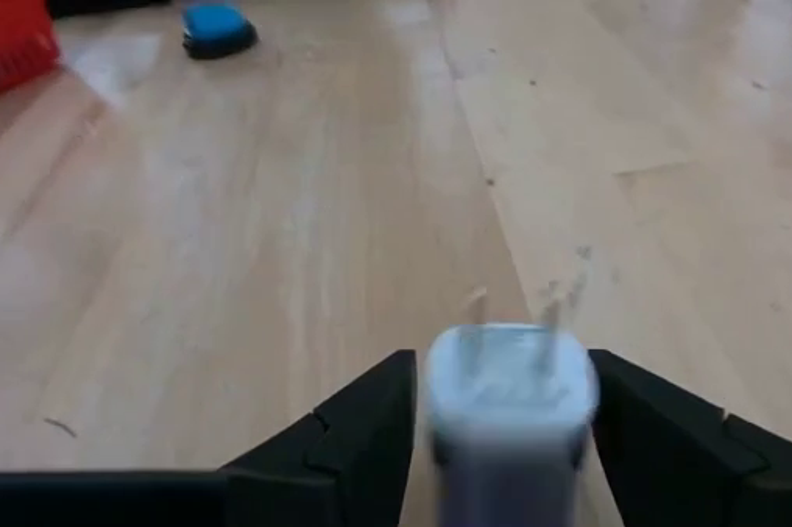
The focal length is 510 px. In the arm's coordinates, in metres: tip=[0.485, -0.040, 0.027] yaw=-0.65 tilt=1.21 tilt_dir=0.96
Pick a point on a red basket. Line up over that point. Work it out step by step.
Red basket: pixel (3, 45)
Where the gripper would land: (500, 370)
Offset right in the picture ≈ -0.269 m
Offset up in the picture ≈ 0.239 m
Picture right, in the arm's axes = (cos(yaw), sin(yaw)) = (cos(-0.65), sin(-0.65)) = (0.796, -0.605)
Picture up, in the arm's axes = (-sin(yaw), cos(yaw)) = (0.605, 0.796)
Move = offset right · picture right + offset up · picture up = -0.269 · (0.796, -0.605) + 0.239 · (0.605, 0.796) = (-0.070, 0.353) m
Goal = tip + move = (0.485, -0.040) + (-0.070, 0.353) = (0.415, 0.313) m
Distance to move = √((-0.070)² + 0.353²) = 0.360 m
Lined up already (within 0.02 m)? 0.360 ≥ 0.02, so no
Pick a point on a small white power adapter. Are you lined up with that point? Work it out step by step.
Small white power adapter: pixel (513, 382)
Where the gripper would land: (500, 370)
Offset right in the picture ≈ 0.002 m
Offset up in the picture ≈ -0.015 m
Picture right, in the arm's axes = (cos(yaw), sin(yaw)) = (cos(-0.65), sin(-0.65)) = (0.796, -0.605)
Picture up, in the arm's axes = (-sin(yaw), cos(yaw)) = (0.605, 0.796)
Move = offset right · picture right + offset up · picture up = 0.002 · (0.796, -0.605) + (-0.015) · (0.605, 0.796) = (-0.007, -0.013) m
Goal = tip + move = (0.485, -0.040) + (-0.007, -0.013) = (0.478, -0.053) m
Distance to move = √((-0.007)² + (-0.013)²) = 0.015 m
Lined up (within 0.02 m)? 0.015 < 0.02, so yes
